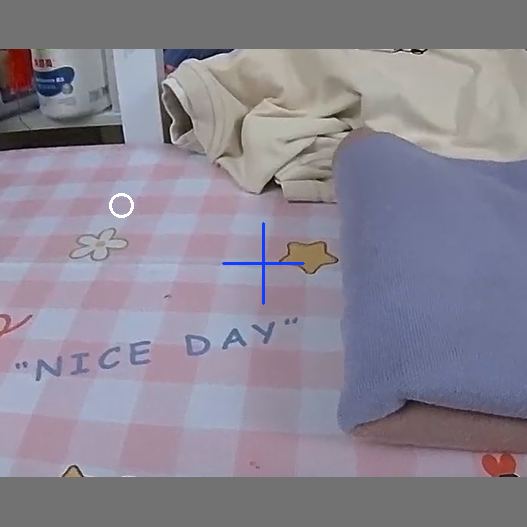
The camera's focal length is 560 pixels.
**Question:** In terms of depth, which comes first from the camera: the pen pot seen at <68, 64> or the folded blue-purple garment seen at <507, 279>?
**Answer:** The folded blue-purple garment

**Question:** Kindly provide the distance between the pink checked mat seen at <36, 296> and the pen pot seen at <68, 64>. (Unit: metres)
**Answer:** 0.301 meters

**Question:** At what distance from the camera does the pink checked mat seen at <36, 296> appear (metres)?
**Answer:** 0.327 meters

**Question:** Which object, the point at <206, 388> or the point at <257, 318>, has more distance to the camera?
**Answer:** The point at <257, 318>

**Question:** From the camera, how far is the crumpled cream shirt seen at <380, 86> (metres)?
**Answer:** 0.404 meters

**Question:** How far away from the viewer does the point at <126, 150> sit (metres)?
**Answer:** 0.488 meters

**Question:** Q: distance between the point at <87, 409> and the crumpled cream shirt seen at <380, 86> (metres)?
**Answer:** 0.306 meters

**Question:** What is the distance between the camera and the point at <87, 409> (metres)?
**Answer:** 0.255 meters

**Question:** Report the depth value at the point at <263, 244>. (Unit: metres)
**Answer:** 0.362 meters

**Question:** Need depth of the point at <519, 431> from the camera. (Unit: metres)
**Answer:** 0.215 meters

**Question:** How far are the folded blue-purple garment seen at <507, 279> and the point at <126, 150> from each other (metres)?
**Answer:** 0.354 meters

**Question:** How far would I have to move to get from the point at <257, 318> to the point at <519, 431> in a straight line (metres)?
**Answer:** 0.150 meters

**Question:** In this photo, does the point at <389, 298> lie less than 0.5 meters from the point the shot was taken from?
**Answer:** Yes

